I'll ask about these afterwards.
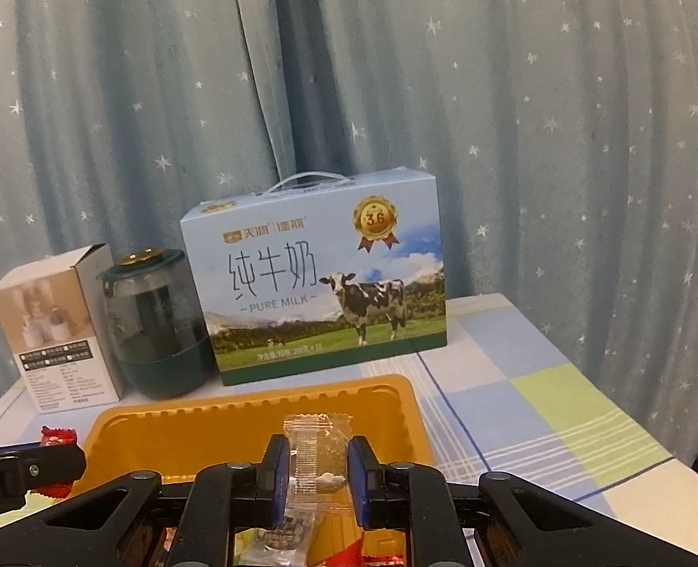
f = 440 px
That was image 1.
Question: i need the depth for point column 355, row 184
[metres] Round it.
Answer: 0.46 m

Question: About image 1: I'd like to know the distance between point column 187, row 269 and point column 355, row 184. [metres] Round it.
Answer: 0.21 m

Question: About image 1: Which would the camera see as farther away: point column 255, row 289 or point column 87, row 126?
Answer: point column 87, row 126

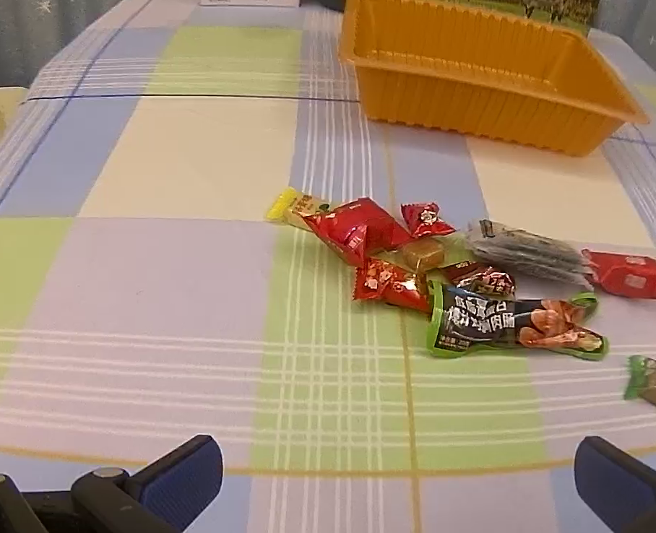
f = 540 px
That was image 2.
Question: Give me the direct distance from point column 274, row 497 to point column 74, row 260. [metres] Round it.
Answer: 0.20 m

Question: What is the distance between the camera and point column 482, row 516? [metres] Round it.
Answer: 0.23 m

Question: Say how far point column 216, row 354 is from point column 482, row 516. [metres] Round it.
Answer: 0.16 m

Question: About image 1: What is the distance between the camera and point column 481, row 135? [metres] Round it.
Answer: 0.63 m

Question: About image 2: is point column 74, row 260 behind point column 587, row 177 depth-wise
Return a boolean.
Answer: false

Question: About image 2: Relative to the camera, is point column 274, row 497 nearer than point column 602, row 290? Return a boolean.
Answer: true

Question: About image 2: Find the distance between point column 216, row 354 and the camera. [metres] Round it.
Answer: 0.28 m

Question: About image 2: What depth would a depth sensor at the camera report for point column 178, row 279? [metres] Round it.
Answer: 0.32 m

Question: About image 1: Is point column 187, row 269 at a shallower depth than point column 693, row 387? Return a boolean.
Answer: true

